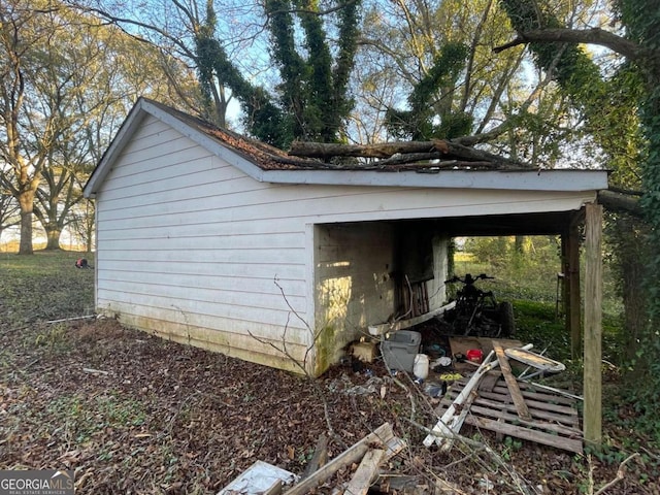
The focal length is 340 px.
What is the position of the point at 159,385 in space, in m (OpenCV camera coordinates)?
(-2.19, 1.76, 4.36)

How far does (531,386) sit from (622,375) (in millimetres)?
1086

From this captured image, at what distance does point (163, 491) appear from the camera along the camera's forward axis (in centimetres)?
262

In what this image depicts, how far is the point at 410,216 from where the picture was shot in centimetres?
351

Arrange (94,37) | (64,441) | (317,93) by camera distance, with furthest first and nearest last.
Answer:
(94,37) → (317,93) → (64,441)

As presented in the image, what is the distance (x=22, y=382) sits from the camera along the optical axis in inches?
174

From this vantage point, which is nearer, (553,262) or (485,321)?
(485,321)

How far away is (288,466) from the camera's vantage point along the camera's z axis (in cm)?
286

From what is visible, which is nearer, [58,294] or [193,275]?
[193,275]

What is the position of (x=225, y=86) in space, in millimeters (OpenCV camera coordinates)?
(-3953, -6094, 12859)

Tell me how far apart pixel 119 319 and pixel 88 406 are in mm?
3527

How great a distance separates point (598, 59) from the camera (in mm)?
6215

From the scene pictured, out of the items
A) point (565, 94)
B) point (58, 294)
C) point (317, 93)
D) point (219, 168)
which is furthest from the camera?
point (317, 93)

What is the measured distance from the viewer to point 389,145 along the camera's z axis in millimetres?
4613

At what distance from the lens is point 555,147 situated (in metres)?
6.62

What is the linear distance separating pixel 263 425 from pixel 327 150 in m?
3.41

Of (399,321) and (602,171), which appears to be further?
(399,321)

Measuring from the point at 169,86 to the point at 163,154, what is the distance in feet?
37.4

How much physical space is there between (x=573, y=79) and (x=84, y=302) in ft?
37.6

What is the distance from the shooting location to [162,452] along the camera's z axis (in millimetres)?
3066

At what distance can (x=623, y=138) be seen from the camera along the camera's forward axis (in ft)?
15.5

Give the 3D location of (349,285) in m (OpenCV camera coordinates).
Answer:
(0.28, 0.56, 5.04)

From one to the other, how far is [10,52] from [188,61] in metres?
5.92
